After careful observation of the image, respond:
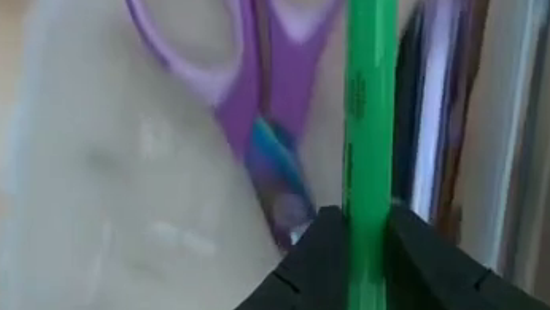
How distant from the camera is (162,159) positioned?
0.587ft

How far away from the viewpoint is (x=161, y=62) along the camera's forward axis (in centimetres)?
17.8

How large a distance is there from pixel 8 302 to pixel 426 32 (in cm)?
16.8

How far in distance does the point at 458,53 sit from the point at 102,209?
0.129 m

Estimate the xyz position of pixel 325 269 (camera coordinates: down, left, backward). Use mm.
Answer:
(17, -7, -76)

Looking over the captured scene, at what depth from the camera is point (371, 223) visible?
0.323ft

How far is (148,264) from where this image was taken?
0.180m

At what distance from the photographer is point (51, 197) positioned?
18.5 cm

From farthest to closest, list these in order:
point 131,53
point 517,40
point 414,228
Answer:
point 131,53, point 517,40, point 414,228

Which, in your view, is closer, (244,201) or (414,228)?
(414,228)

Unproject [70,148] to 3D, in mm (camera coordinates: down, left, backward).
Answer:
(-2, 69, -184)

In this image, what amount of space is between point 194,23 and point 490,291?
0.136 metres

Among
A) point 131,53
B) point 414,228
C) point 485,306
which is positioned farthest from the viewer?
point 131,53

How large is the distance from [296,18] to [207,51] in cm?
3.2

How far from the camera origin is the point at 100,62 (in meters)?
0.182

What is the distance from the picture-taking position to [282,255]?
172 millimetres

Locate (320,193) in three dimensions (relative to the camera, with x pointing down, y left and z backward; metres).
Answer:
(0.012, -0.015, -0.169)

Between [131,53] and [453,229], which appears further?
[131,53]

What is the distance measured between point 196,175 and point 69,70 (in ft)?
0.187

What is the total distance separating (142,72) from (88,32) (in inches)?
0.92

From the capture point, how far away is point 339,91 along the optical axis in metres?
0.167

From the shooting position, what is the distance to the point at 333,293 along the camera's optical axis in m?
0.069

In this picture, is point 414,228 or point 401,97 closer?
point 414,228
